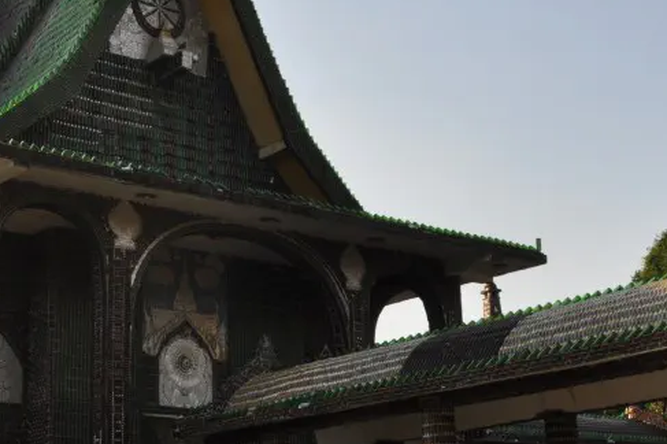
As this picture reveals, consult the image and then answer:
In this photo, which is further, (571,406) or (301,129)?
(301,129)

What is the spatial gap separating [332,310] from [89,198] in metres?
4.16

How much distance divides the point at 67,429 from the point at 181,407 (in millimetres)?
1899

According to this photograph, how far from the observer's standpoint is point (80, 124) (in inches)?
674

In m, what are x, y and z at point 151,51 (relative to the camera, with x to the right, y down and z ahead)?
(-2.55, -2.38, 18.40)

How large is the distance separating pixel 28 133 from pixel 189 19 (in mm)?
3656

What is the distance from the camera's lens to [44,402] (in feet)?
52.6

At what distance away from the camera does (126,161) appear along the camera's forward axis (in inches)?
685

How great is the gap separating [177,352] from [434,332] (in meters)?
3.95

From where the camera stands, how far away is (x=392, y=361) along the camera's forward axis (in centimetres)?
1498

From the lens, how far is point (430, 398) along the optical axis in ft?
46.4

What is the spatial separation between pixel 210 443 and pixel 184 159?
3932mm

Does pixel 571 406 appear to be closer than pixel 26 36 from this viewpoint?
Yes

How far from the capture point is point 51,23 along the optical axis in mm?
18822

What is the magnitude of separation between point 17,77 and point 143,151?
2240 mm

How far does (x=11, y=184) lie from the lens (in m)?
14.9

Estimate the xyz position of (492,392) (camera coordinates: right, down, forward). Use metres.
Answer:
(1.68, 1.81, 14.24)

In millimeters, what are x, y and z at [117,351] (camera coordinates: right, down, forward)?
(-2514, 1501, 15302)

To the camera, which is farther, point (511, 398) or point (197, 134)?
point (197, 134)

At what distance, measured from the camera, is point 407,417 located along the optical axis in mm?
16757

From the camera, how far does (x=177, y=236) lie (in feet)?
54.1
